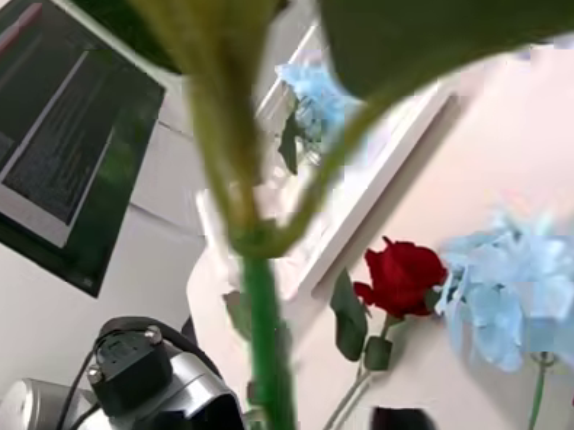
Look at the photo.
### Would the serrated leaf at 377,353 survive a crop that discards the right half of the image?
No.

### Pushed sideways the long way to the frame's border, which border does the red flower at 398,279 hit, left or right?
Left.

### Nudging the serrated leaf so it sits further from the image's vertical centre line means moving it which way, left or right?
Right.

